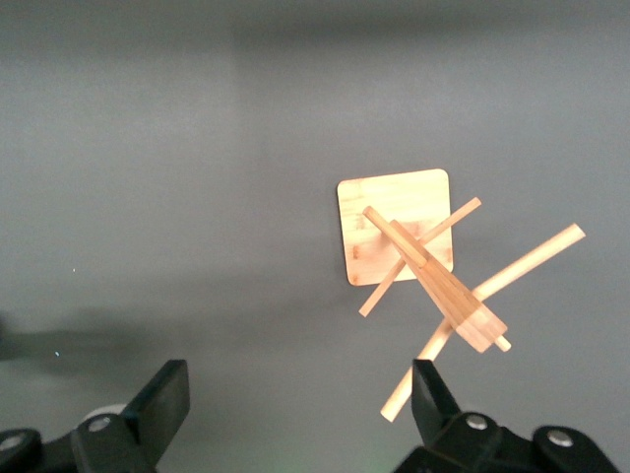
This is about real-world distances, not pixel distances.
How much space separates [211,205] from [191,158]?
7.5 centimetres

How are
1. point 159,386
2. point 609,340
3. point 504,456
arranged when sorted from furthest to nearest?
point 609,340
point 159,386
point 504,456

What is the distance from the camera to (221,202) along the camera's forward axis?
576mm

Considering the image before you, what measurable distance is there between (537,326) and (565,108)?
33.7cm

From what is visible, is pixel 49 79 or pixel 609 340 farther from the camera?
pixel 609 340

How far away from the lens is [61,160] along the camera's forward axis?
0.566 metres

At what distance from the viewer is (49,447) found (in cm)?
10.2

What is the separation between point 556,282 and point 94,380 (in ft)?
2.537

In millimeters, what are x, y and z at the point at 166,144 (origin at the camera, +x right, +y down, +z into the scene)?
(-223, -138, 561)

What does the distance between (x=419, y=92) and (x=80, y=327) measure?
2.118 ft

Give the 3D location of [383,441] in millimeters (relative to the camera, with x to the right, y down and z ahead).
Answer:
(113, 351, 652)

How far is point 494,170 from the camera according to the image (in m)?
0.565

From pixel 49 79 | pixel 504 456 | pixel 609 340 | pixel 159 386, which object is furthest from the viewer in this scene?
pixel 609 340

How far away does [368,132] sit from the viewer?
55.5cm

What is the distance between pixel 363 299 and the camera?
1.981 feet

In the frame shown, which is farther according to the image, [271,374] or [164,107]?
[271,374]

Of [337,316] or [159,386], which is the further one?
[337,316]

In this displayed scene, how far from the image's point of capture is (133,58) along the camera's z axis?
1.766ft

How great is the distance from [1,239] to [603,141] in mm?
928

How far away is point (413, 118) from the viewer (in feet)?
1.808

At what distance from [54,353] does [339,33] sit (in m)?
0.674

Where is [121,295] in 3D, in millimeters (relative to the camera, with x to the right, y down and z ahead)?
(-314, 91, 605)

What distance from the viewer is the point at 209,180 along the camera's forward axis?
1.871 feet
